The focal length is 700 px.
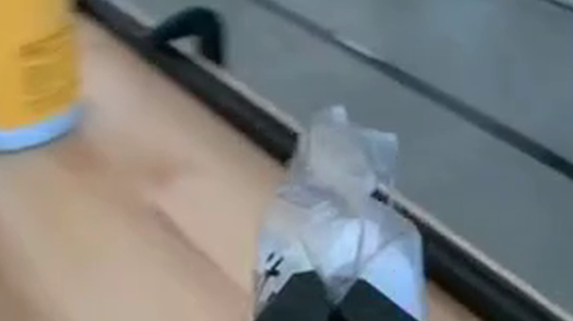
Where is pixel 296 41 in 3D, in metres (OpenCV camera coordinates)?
(0.033, -0.449, 2.661)

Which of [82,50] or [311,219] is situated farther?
[82,50]

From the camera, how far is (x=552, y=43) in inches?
108.34

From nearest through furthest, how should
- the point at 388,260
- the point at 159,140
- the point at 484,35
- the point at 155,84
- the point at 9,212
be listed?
the point at 388,260 → the point at 9,212 → the point at 159,140 → the point at 155,84 → the point at 484,35

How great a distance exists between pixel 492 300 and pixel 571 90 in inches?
89.02

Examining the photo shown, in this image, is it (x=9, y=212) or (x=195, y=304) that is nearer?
(x=195, y=304)

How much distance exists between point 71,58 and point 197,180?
0.435 feet

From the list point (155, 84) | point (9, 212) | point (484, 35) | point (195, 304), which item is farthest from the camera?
point (484, 35)

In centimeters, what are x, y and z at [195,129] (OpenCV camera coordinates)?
(-7.1, -2.4, 53.9)

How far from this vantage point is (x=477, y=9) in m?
2.991

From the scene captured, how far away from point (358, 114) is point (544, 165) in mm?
579

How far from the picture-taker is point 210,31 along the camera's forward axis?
0.636 meters

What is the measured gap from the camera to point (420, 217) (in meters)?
0.439

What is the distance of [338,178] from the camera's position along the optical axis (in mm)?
133

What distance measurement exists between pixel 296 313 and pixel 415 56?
102.54 inches

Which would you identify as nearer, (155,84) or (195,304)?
(195,304)

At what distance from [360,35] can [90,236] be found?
2388 millimetres

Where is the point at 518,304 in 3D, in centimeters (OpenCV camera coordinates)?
(12.7, 8.0, 38.7)

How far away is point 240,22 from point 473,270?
244.3cm

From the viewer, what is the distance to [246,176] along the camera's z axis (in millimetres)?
494

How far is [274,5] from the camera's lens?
114.41 inches

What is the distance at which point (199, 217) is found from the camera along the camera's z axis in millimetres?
456

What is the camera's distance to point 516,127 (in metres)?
2.237
